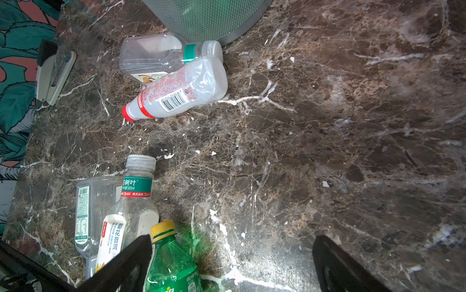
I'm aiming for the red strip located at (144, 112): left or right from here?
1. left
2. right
1. left
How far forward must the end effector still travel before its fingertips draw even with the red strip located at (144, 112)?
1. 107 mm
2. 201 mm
2. 201 mm
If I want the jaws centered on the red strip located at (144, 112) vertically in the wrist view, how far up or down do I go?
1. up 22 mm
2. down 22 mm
1. up 22 mm
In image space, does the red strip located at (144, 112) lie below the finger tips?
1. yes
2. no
2. no
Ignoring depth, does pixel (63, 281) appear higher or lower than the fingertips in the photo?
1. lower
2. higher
1. lower
